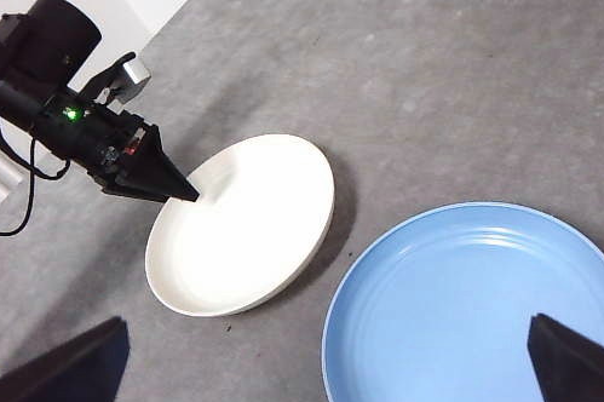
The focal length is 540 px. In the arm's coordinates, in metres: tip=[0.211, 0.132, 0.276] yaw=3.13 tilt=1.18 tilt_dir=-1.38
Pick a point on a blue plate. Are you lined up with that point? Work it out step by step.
Blue plate: pixel (483, 343)
Going straight down, the gripper lands: below the image
Gap right in the image ≈ -0.002 m
Gap up in the image ≈ 0.119 m
Image right, in the arm's axes = (cos(yaw), sin(yaw)) = (cos(3.13), sin(3.13)) = (-1.000, 0.012)
Image up, in the arm's axes = (-sin(yaw), cos(yaw)) = (-0.012, -1.000)
Move = gap right × image right + gap up × image up = -0.002 × (-1.000, 0.012) + 0.119 × (-0.012, -1.000) = (0.001, -0.119) m
Target = tip + move = (0.211, 0.132) + (0.001, -0.119) = (0.212, 0.013) m
Distance to move = √(0.001² + (-0.119)²) = 0.119 m
Lined up (within 0.02 m)? 0.119 ≥ 0.02, so no
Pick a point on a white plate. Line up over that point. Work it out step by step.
White plate: pixel (240, 222)
Going straight down, the gripper lands: below the image
Gap right in the image ≈ -0.202 m
Gap up in the image ≈ 0.287 m
Image right, in the arm's axes = (cos(yaw), sin(yaw)) = (cos(3.13), sin(3.13)) = (-1.000, 0.012)
Image up, in the arm's axes = (-sin(yaw), cos(yaw)) = (-0.012, -1.000)
Move = gap right × image right + gap up × image up = -0.202 × (-1.000, 0.012) + 0.287 × (-0.012, -1.000) = (0.199, -0.289) m
Target = tip + move = (0.211, 0.132) + (0.199, -0.289) = (0.410, -0.157) m
Distance to move = √(0.199² + (-0.289)²) = 0.351 m
Lined up before moving (within 0.02 m)? 0.351 ≥ 0.02, so no
